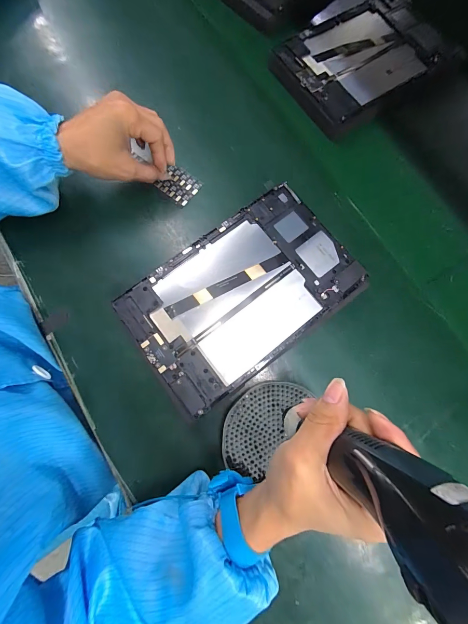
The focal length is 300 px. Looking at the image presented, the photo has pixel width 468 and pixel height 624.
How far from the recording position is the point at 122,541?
25.9 cm

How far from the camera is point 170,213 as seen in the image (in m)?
0.36

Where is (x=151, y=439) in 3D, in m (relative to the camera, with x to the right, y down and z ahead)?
(-0.088, 0.136, 0.329)

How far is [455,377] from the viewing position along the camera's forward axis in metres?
0.32

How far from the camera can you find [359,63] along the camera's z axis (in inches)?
15.14

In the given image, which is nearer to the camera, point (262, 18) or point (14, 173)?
point (14, 173)

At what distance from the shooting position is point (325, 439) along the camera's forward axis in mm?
185

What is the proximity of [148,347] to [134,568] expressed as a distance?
17.5 cm

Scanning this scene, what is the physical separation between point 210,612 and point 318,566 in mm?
146

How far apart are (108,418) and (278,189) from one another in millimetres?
320

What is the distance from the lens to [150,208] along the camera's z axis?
1.182 feet

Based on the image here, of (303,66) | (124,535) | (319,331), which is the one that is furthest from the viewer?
(303,66)

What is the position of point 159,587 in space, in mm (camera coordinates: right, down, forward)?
(-55, 200, 230)

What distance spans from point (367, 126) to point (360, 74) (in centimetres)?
7.7

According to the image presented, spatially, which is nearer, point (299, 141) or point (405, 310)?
point (405, 310)

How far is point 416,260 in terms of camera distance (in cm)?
35.8

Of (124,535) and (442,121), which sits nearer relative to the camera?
(124,535)

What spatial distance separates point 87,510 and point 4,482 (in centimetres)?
14.0

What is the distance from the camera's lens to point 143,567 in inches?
9.54

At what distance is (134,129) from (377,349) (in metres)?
0.34

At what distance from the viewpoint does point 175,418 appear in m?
0.33

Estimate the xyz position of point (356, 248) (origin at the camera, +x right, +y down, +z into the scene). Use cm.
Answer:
(15.0, -8.0, 35.6)

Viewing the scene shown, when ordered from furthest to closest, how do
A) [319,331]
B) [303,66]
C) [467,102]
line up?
[467,102] → [303,66] → [319,331]
